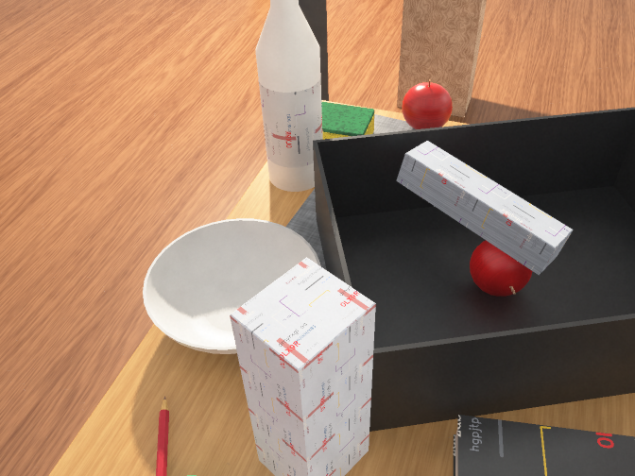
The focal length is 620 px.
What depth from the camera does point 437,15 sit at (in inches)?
86.38

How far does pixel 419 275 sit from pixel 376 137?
0.541 feet

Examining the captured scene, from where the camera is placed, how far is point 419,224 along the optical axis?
76.5 centimetres

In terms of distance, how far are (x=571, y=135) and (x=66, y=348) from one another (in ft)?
4.640

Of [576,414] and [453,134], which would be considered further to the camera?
[453,134]

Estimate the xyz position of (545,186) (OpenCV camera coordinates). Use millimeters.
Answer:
(295, -66, 792)

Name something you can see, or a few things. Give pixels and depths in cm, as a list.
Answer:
- bowl (217, 278): 70.7 cm
- box (307, 371): 38.8 cm

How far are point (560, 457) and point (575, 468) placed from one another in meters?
0.014

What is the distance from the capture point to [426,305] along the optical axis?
0.669 m

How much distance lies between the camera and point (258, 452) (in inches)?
21.26

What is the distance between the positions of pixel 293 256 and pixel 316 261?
0.044 m

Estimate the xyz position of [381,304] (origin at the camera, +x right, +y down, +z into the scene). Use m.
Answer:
(0.070, 0.073, 0.672)

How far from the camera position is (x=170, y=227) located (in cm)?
201.2

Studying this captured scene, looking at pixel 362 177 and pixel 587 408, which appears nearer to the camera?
pixel 587 408

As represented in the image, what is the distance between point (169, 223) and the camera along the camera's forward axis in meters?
2.026

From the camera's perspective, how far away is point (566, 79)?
2.619m

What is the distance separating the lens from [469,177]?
648 mm

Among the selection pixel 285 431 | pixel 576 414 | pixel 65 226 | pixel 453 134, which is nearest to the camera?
pixel 285 431
